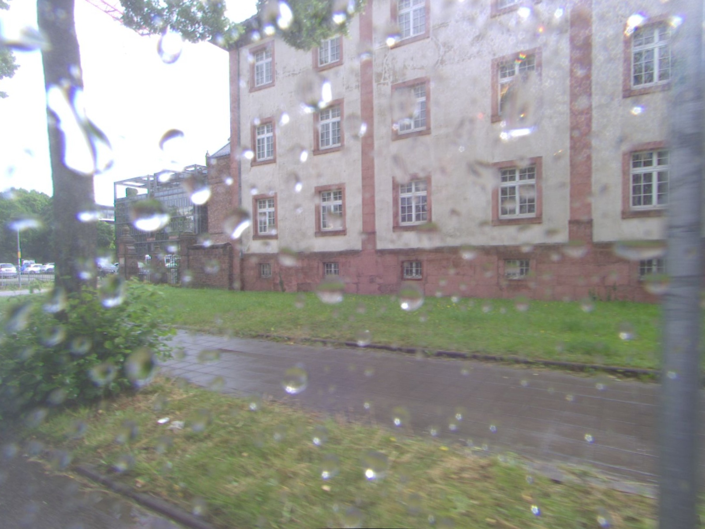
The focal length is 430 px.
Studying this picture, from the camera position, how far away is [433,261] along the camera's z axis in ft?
50.9

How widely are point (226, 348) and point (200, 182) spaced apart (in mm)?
70891

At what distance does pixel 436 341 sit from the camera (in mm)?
6532

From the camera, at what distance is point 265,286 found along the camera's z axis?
2022 centimetres

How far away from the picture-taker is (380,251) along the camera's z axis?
16733mm

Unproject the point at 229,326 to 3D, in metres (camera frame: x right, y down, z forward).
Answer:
(-2.46, 1.20, 8.71)

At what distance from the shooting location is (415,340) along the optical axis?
6631 millimetres

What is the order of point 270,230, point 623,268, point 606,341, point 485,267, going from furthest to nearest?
1. point 270,230
2. point 485,267
3. point 623,268
4. point 606,341

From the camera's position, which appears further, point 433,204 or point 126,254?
point 126,254

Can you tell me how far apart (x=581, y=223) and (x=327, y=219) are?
966 centimetres

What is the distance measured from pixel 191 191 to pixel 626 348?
244 feet

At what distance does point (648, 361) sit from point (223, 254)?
19327mm

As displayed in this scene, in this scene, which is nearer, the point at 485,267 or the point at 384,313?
the point at 384,313

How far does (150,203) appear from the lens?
8038cm

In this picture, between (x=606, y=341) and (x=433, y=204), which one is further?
(x=433, y=204)

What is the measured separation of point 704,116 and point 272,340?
691 cm

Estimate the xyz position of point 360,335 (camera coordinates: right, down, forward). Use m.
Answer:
(0.13, 1.15, 7.21)

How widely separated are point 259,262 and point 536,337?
15.7 m

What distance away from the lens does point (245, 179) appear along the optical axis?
2087cm

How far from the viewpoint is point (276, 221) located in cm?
1979

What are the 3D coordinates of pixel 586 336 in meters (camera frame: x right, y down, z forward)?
(3.50, 1.03, 6.37)

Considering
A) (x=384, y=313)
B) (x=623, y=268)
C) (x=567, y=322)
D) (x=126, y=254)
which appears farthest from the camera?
(x=126, y=254)

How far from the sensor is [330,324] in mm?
8561
